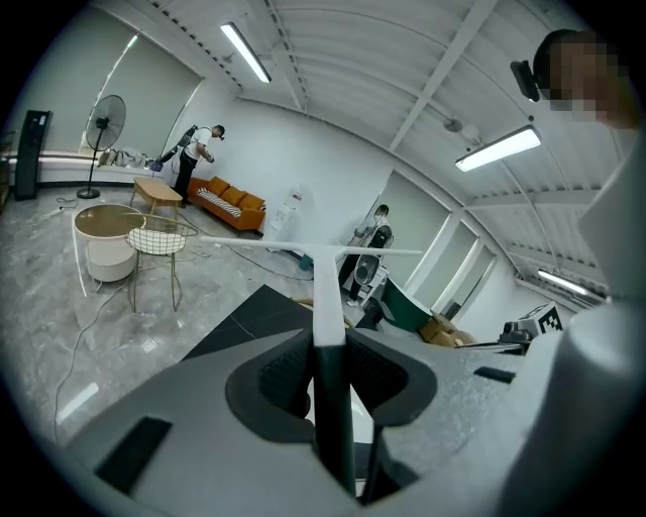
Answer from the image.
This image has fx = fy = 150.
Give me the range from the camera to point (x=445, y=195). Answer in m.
2.500m.
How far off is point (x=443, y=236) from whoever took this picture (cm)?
266.9cm.
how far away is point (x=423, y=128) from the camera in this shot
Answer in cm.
151.0cm.
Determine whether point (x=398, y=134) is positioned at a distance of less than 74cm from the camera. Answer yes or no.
No.
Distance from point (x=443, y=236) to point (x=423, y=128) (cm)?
208.5cm.
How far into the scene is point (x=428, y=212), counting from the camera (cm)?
266.2cm.
